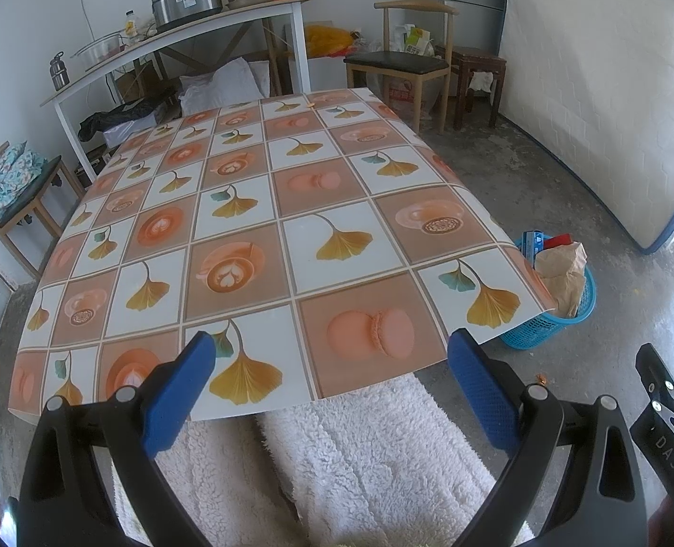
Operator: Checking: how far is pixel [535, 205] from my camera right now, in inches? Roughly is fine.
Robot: 38 in
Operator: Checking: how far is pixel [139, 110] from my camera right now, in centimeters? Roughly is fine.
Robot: 92 cm
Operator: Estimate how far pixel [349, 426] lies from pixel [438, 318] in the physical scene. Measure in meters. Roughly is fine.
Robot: 0.10 m
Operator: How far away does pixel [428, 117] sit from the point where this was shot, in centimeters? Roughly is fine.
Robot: 142 cm
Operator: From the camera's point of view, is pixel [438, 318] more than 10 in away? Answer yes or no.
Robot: No
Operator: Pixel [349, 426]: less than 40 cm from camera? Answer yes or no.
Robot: Yes
